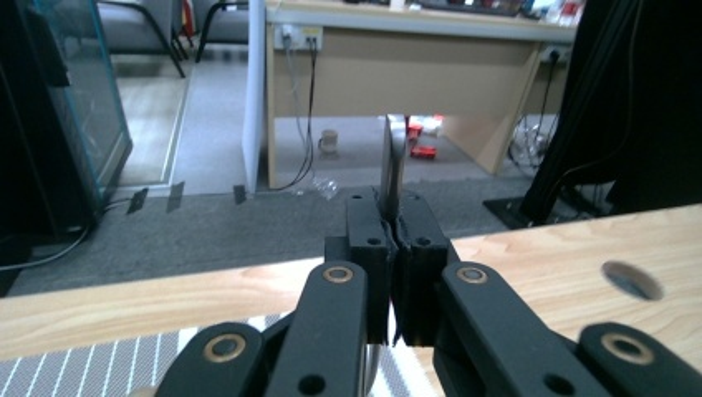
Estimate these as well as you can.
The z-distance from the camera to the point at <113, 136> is 57.3in.
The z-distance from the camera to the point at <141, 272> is 43.9in.
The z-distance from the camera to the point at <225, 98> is 98.3in.
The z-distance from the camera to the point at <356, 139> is 83.6in.
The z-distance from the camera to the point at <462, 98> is 64.3in.
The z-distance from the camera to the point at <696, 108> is 41.7in.
